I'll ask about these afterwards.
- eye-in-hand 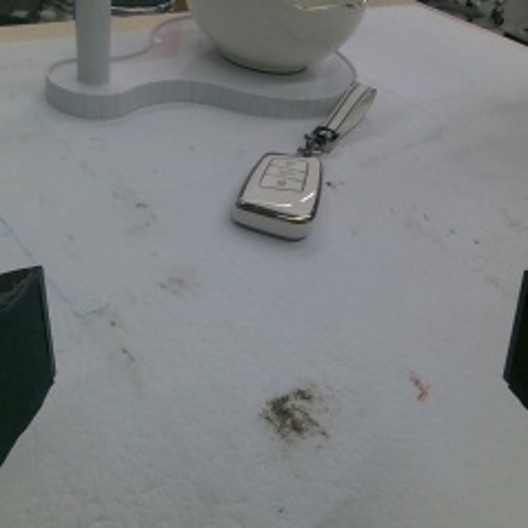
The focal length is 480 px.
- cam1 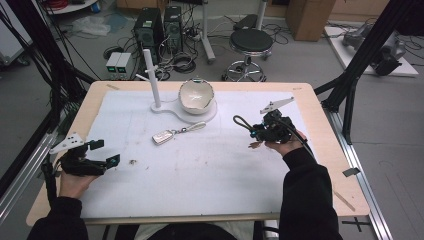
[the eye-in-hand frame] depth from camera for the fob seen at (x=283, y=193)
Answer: 24 cm.
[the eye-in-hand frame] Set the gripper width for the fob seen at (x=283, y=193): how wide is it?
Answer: 4 cm.
